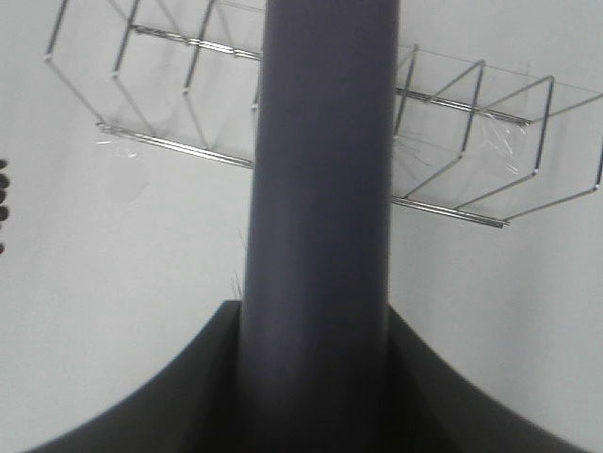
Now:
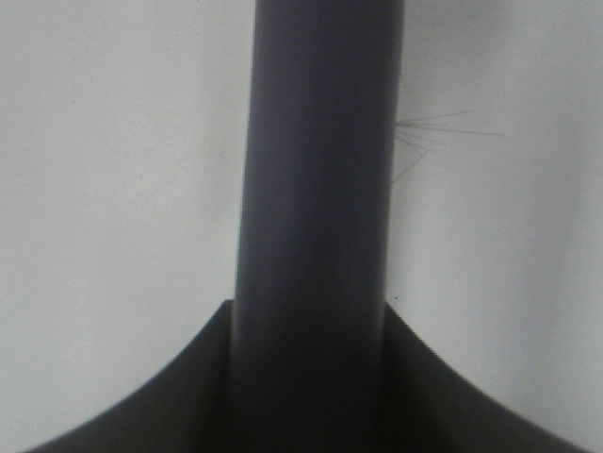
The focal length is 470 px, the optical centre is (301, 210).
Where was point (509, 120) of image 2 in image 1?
[494, 362]
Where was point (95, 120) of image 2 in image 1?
hidden
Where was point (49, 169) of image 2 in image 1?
hidden
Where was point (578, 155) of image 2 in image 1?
[542, 394]
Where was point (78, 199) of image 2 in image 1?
hidden
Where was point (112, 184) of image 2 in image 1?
hidden
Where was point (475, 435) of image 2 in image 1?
on the gripper
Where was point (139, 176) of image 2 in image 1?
hidden
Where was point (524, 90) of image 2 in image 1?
[503, 344]
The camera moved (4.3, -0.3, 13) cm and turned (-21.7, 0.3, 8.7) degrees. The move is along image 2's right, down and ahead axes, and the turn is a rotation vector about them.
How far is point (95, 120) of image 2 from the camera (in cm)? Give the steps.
In image 1: hidden, so can't triangulate
Depth by eye ≈ 21.7 cm
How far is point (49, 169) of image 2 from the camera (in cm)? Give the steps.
In image 1: hidden, so can't triangulate
Depth by eye ≈ 22.0 cm
